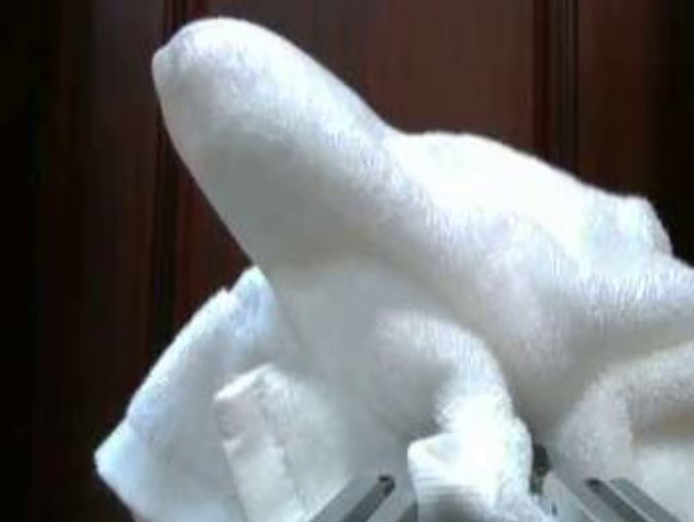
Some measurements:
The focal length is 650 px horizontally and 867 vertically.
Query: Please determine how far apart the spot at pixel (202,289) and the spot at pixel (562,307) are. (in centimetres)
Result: Measured in 3D, the distance from the spot at pixel (202,289) to the spot at pixel (562,307) is 55.6 centimetres.
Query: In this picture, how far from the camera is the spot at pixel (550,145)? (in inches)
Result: In this image, the depth of the spot at pixel (550,145) is roughly 26.5 inches.
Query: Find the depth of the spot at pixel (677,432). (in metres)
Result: The distance from the camera to the spot at pixel (677,432) is 0.209 metres.
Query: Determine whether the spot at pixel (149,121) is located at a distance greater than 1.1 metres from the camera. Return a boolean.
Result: false
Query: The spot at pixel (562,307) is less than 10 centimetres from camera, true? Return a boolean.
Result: false
